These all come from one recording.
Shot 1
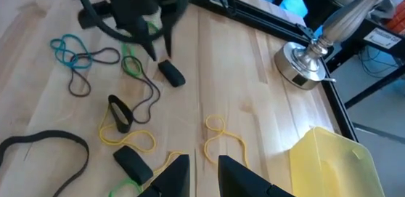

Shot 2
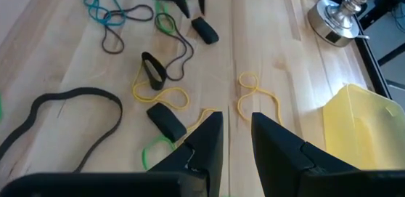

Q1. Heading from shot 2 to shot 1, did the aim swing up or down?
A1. up

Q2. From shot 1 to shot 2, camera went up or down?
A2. down

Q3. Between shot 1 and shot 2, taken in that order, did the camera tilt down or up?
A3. down

